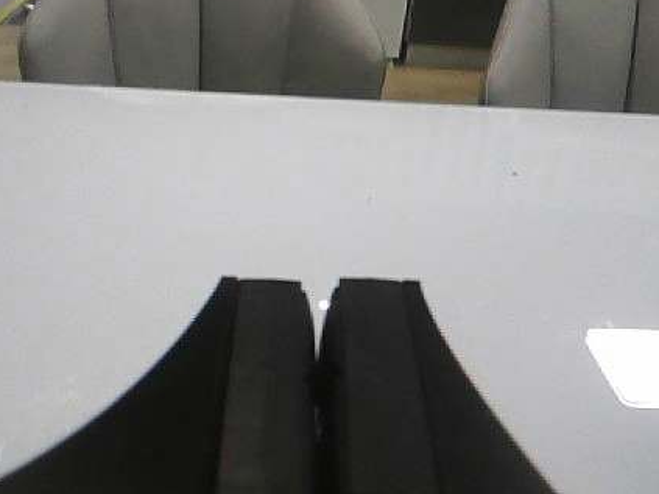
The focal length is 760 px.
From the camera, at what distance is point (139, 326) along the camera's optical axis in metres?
0.489

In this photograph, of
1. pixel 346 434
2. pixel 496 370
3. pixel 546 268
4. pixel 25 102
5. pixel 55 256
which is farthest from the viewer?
pixel 25 102

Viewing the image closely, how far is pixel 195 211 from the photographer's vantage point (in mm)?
622

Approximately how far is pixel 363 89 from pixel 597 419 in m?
0.655

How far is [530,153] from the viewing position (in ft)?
2.586

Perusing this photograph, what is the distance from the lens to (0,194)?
0.618m

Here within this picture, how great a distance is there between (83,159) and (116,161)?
2.9 cm

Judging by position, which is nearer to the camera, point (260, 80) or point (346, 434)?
point (346, 434)

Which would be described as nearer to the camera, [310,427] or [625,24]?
[310,427]

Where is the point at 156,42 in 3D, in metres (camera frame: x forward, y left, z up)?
(1.043, 0.242, 0.285)

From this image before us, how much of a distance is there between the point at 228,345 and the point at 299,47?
3.288 feet

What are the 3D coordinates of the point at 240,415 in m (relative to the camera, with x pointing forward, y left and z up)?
(0.084, 0.009, -0.018)

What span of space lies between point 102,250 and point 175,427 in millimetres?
506

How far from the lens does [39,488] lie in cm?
6.8

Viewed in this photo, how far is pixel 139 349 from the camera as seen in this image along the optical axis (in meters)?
0.470

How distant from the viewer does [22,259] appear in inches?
21.31

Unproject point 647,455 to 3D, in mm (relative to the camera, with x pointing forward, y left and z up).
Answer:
(432, -171, -111)

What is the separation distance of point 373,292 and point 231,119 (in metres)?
0.714

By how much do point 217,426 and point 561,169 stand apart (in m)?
0.727

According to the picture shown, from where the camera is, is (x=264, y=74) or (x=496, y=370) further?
(x=264, y=74)

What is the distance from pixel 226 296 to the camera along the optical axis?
107 mm

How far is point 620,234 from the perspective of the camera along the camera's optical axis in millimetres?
651

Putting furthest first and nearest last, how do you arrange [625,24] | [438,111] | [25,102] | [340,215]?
[625,24] > [438,111] > [25,102] > [340,215]
